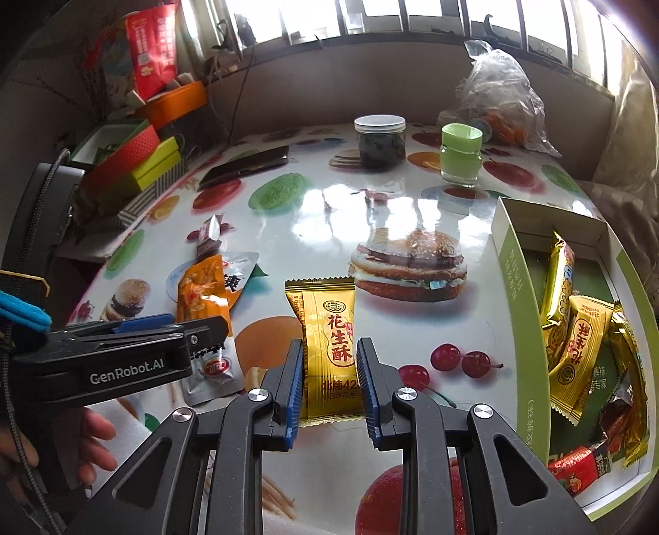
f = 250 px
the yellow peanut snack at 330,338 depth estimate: 11.4 centimeters.
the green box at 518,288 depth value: 13.3 centimeters.
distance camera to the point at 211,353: 15.6 centimeters.
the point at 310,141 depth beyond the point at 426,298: 26.8 centimeters.
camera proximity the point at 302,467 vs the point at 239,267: The point at 302,467.
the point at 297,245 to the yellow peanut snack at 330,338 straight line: 13.3 centimeters.
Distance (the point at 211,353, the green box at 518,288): 21.2 centimeters.
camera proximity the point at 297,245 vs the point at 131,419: The point at 131,419.
